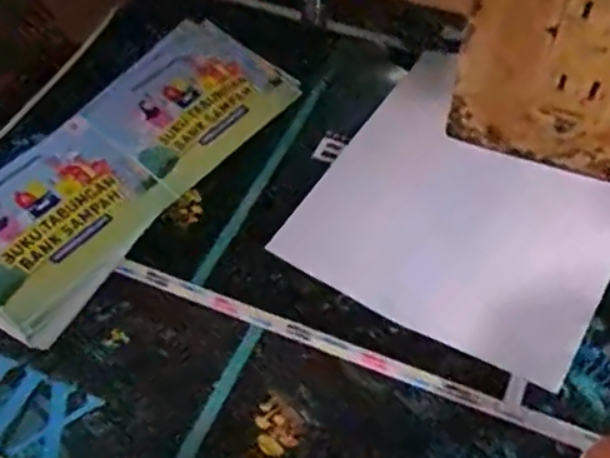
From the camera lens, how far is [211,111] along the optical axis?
0.61 metres

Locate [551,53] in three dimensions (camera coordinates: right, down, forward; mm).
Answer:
(99, -70, 314)

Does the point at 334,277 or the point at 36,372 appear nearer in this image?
the point at 36,372

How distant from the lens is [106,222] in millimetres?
543

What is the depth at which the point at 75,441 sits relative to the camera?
45.2 cm

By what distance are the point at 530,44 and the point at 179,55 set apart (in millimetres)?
362

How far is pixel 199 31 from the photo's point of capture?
629mm

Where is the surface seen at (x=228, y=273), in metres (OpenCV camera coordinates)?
(-0.053, 0.031, 0.522)

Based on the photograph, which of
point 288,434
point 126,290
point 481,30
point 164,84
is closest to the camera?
point 481,30

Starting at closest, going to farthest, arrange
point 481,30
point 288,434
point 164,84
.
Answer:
point 481,30, point 288,434, point 164,84

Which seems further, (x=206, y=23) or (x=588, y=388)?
(x=206, y=23)

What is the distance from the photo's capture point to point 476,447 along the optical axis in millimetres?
457

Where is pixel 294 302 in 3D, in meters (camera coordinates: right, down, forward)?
(-0.008, 0.050, 0.518)

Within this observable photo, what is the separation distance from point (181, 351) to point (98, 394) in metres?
0.06

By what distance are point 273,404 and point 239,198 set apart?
0.17 meters

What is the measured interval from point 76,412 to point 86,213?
14.9 cm

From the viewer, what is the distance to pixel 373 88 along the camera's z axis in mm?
636

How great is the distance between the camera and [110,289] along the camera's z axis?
0.51 metres

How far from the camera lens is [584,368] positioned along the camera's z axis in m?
0.48

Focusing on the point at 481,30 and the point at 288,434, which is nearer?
the point at 481,30

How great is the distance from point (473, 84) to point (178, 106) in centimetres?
31.7

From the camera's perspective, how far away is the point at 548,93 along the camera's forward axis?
1.071 ft

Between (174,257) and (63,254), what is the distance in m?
0.08
